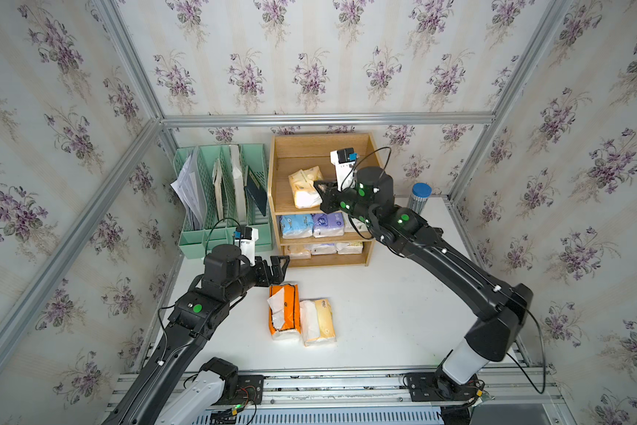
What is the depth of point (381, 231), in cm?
52.0
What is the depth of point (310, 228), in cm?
85.1
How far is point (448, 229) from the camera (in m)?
1.116
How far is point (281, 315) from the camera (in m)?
0.806
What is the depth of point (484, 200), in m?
1.070
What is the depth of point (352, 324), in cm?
87.9
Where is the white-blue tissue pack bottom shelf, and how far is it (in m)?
(324, 248), 0.979 m
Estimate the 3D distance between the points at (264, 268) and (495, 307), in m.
0.446
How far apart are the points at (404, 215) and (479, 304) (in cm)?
19.7
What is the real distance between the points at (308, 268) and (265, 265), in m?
0.399
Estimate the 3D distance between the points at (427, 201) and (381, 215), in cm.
55.1
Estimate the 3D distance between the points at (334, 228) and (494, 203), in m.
0.644
